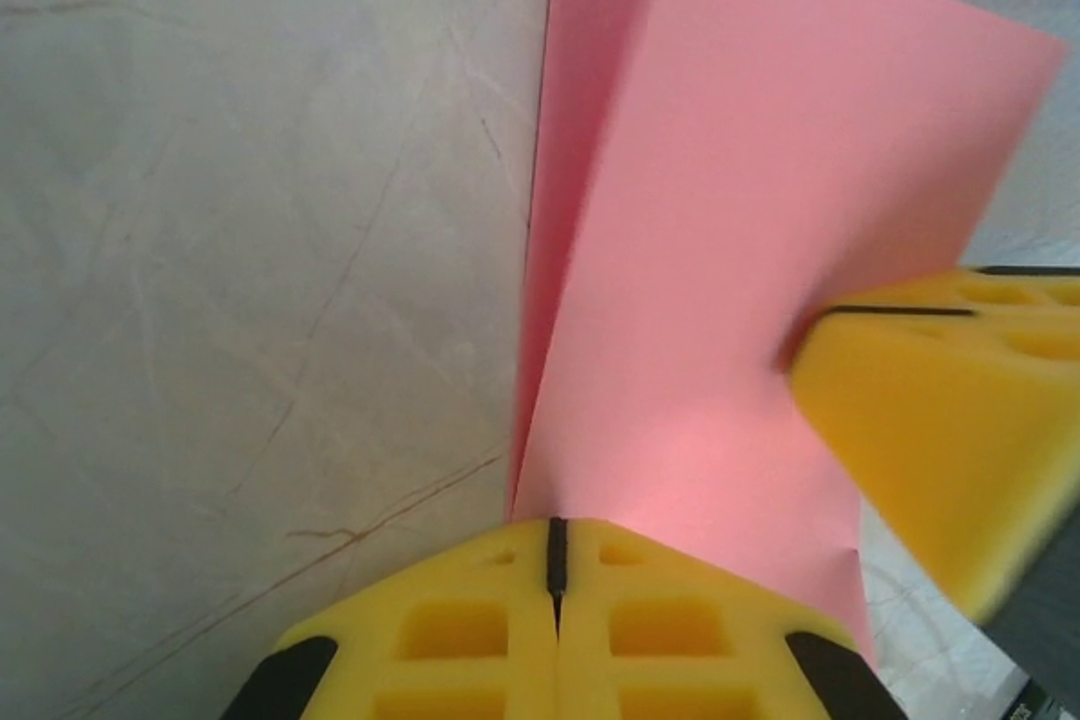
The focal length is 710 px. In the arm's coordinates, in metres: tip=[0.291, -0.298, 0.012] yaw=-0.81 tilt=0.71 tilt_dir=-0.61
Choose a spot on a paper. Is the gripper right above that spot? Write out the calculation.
Paper: at (760, 214)
Going straight down, the gripper lands at: (549, 551)
Error right in the picture ≈ 0.039 m
Error up in the picture ≈ 0.041 m
Picture right, in the arm's axes = (cos(yaw), sin(yaw)) = (cos(-0.81), sin(-0.81)) = (0.689, -0.724)
Picture up, in the arm's axes = (-sin(yaw), cos(yaw)) = (0.724, 0.689)
Move = error right × picture right + error up × picture up = 0.039 × (0.689, -0.724) + 0.041 × (0.724, 0.689) = (0.057, 0.000) m
Goal = tip + move = (0.291, -0.298) + (0.057, 0.000) = (0.348, -0.298) m
Length of the move = √(0.057² + 0.000²) = 0.057 m
Lined up (within 0.02 m)? 0.057 ≥ 0.02, so no
